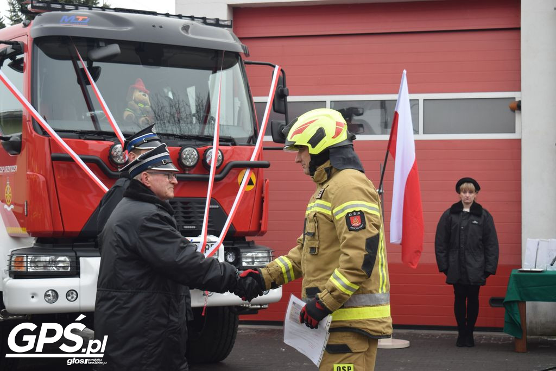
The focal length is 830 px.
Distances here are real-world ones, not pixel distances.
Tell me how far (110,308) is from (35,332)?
3698 mm

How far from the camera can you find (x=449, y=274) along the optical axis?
32.1 ft

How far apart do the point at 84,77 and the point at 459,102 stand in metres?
5.30

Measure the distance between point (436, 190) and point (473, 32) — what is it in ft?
6.81

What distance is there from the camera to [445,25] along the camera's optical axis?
10672mm

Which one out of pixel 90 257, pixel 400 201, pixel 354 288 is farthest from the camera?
pixel 400 201

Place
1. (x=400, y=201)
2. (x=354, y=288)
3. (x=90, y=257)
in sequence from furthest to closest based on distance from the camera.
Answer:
(x=400, y=201)
(x=90, y=257)
(x=354, y=288)

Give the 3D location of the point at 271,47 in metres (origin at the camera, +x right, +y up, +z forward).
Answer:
(-0.08, 1.86, 11.20)

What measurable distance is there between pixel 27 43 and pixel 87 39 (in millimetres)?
509

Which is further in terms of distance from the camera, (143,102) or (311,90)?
(311,90)

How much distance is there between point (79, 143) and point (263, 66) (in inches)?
184

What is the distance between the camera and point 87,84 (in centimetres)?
723

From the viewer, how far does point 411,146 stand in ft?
31.2

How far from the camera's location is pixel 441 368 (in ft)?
27.6

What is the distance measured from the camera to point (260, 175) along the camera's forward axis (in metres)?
7.83

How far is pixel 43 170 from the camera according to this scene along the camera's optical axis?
6.77 metres

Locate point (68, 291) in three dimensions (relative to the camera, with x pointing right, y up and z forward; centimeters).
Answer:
(-167, -85, 661)

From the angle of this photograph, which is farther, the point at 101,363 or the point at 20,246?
the point at 20,246

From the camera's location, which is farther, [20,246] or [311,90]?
[311,90]

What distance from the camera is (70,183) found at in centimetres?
689

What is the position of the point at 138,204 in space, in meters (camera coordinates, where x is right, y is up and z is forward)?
(-0.72, -0.10, 4.29)

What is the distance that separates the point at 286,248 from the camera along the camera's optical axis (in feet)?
36.1

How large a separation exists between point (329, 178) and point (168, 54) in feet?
11.7
